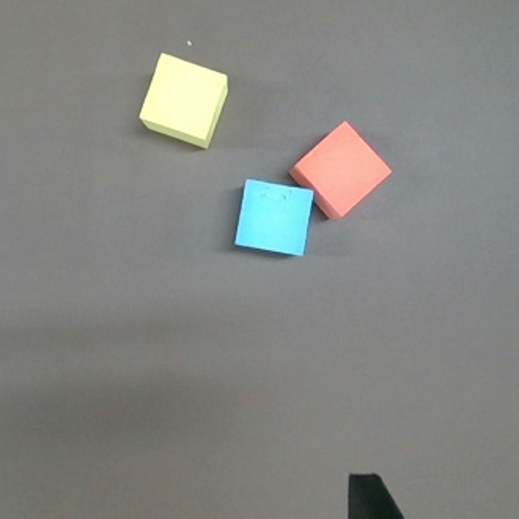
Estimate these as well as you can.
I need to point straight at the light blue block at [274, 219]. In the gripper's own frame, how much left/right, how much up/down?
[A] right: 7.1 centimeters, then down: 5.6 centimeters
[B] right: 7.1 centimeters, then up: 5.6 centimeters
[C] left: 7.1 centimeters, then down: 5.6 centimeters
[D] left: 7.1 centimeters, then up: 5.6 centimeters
[B] right: 7.1 centimeters, then up: 5.6 centimeters
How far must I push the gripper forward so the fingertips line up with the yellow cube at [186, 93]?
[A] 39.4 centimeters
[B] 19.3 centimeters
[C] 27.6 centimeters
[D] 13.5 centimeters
[A] 39.4 centimeters
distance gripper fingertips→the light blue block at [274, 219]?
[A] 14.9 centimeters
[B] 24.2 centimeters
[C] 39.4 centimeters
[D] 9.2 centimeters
[C] 39.4 centimeters
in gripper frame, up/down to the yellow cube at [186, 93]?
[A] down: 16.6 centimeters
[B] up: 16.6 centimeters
[B] up: 16.6 centimeters
